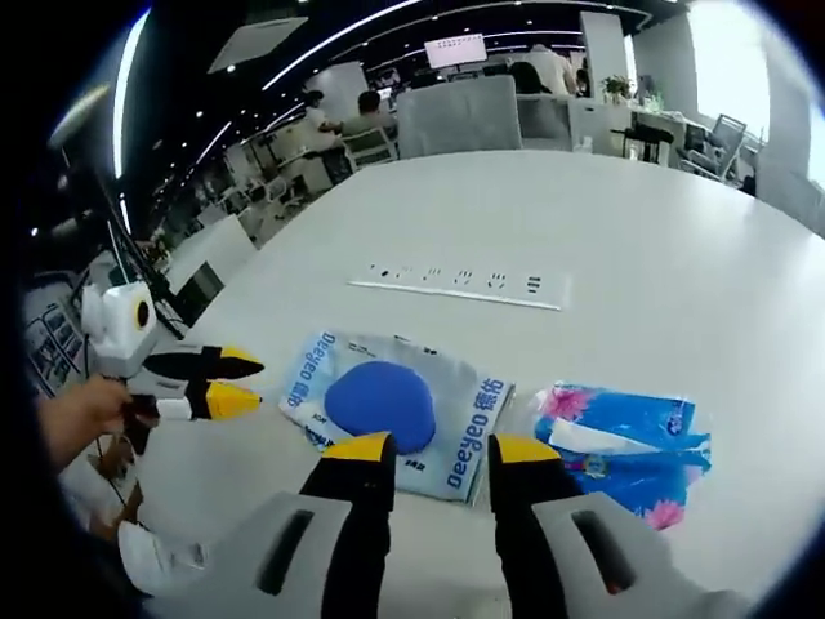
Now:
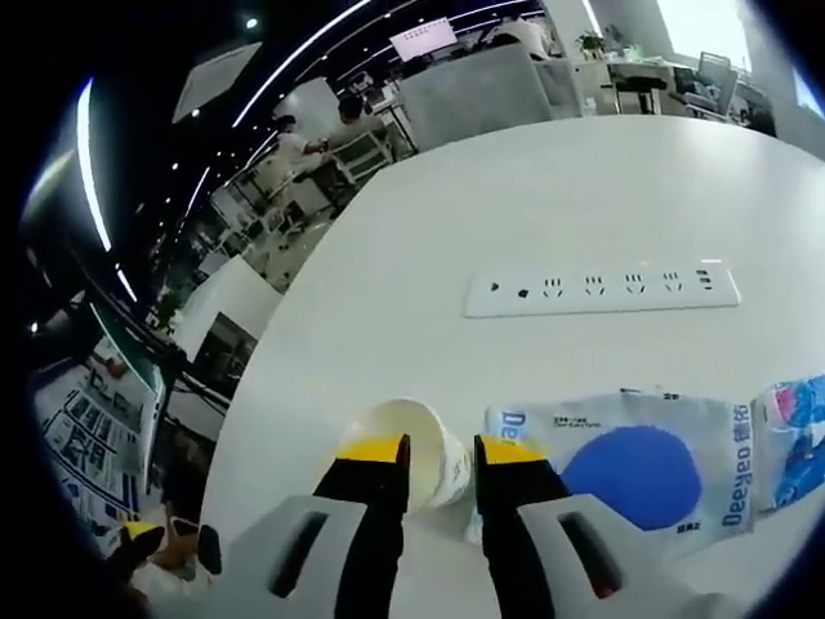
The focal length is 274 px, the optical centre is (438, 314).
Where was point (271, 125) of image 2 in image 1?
[299, 96]
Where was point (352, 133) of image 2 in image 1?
[365, 125]
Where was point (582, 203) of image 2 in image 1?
[472, 218]
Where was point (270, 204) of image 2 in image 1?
[278, 172]
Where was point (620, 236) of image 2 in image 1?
[482, 245]
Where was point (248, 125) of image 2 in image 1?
[277, 91]
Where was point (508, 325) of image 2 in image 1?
[365, 291]
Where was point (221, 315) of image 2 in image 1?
[206, 265]
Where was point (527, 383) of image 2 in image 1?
[356, 327]
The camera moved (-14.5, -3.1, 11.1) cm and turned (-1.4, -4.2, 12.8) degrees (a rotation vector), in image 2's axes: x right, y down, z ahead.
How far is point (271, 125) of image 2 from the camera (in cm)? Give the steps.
Match in image 1: (299, 96)
Lens distortion: too large to triangulate
Depth ≈ 346.4 cm
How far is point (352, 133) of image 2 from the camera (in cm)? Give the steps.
Match in image 1: (365, 125)
Lens distortion: too large to triangulate
Depth ≈ 197.0 cm
